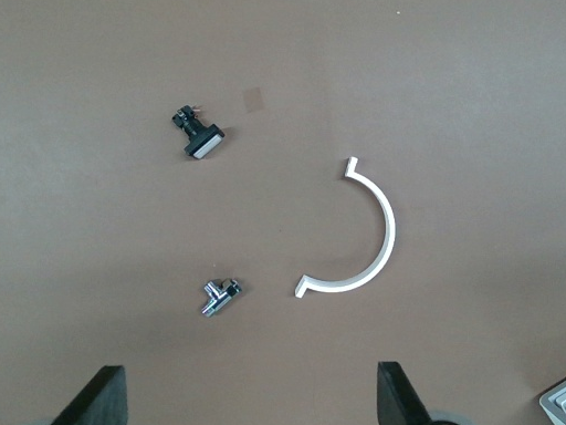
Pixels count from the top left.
What is the depth value of point 283,101? In mm, please. ~558mm
What is the depth value of point 149,358? In mm, please. ~592mm
What is the depth value of point 98,272? In mm, please. ~582mm
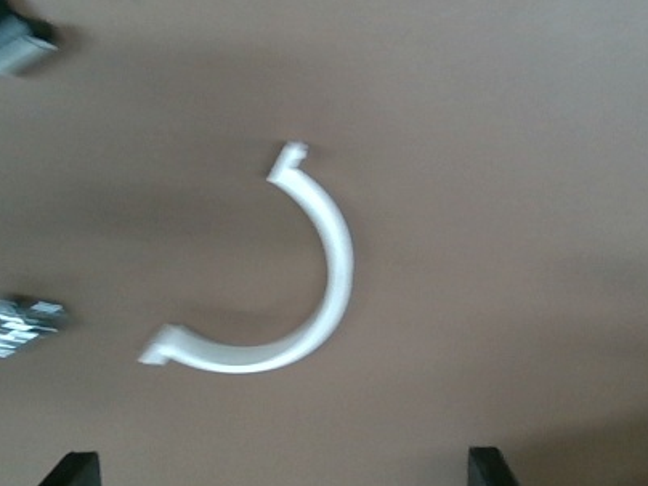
What is the depth value of point 560,183? In mm, please. ~415mm
What is the depth value of point 613,209? In mm, please. ~419mm
What is the depth value of point 167,127? In mm, please. ~416mm
